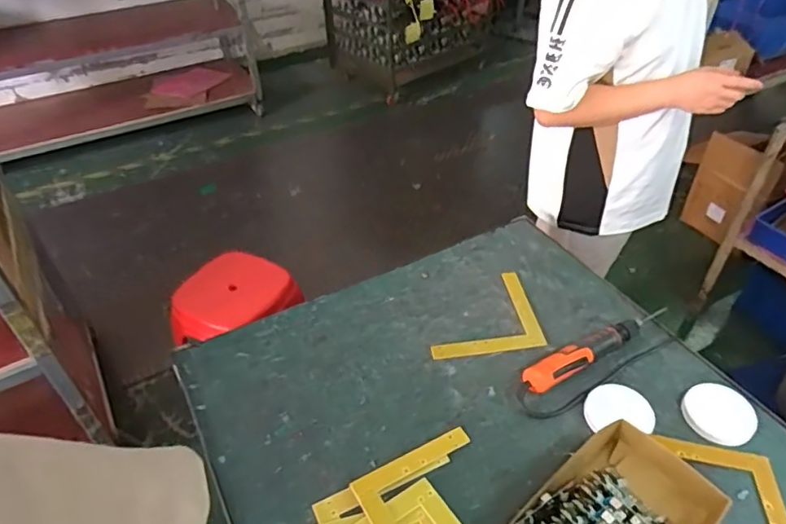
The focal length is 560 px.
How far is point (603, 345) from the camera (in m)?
0.899
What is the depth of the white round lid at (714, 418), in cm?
83.6
